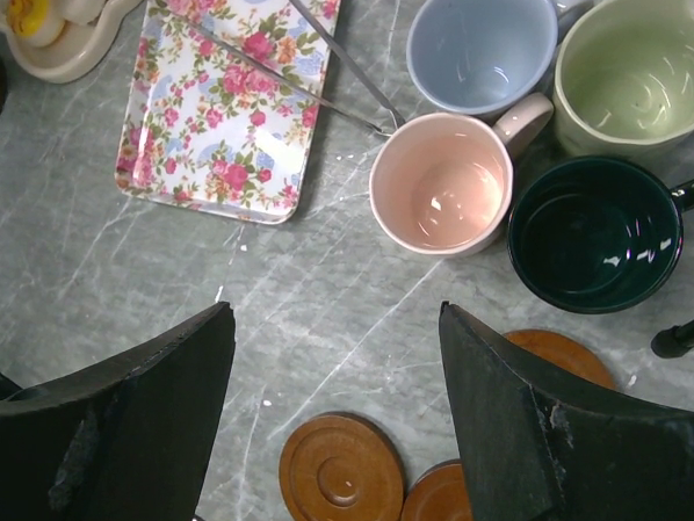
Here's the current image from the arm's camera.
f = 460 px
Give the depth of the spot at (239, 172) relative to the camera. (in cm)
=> Approximately 42.8 centimeters
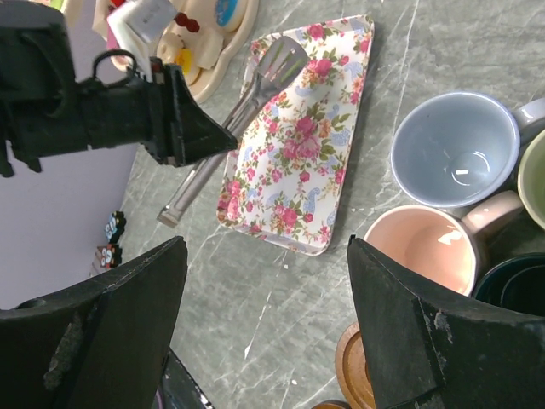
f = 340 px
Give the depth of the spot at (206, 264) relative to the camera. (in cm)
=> Approximately 55.6 centimeters
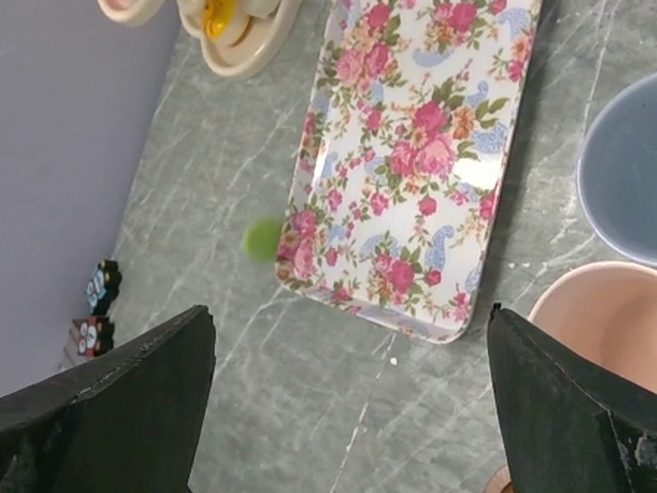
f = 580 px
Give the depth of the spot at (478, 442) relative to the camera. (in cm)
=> Approximately 38.2 centimeters
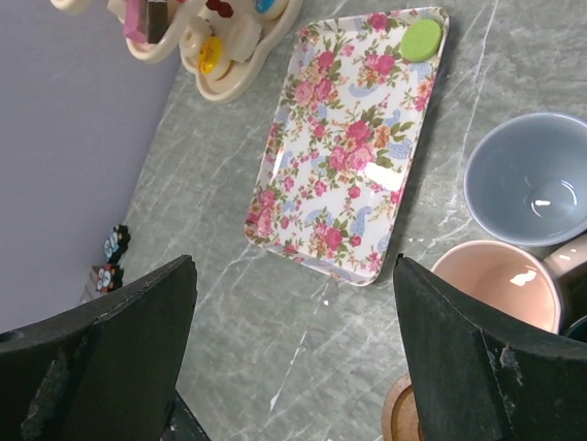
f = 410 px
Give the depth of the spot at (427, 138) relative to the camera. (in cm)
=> Approximately 40.2 centimeters
